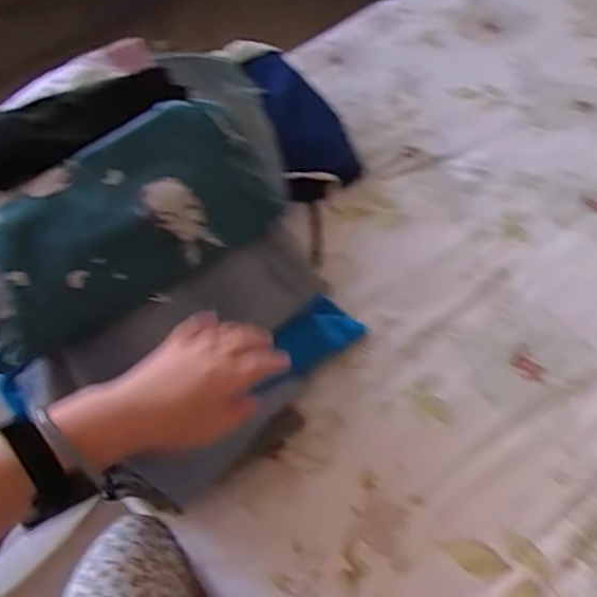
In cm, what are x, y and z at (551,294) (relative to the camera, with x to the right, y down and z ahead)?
(31.5, -0.5, 79.5)

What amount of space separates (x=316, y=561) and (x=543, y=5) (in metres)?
1.244

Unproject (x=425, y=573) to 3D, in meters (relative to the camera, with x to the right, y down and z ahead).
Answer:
(0.120, 0.259, 0.587)

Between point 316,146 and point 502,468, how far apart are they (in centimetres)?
50.4

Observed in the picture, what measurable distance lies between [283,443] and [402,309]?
0.249 meters

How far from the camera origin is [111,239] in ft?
1.989

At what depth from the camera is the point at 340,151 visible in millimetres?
929

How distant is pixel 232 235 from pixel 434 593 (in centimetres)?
40.6

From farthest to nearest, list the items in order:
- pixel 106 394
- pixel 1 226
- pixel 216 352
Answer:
pixel 1 226 > pixel 216 352 > pixel 106 394

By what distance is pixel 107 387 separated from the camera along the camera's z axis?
1.528ft

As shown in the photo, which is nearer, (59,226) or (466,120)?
(59,226)

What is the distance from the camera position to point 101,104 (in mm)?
666

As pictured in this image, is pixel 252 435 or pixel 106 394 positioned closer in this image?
pixel 106 394

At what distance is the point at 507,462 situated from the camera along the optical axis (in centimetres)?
65.6

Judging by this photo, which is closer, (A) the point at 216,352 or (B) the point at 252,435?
(A) the point at 216,352

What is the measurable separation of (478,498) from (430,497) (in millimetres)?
48

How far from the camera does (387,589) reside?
22.77 inches

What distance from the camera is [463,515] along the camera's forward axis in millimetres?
620

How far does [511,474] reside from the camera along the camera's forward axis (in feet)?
2.120

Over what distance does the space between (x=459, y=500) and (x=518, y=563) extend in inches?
3.09

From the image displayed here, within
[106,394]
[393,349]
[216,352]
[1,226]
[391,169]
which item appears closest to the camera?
[106,394]

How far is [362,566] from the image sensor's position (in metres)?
0.590

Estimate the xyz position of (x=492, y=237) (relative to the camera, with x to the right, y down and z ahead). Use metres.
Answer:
(0.263, -0.082, 0.866)
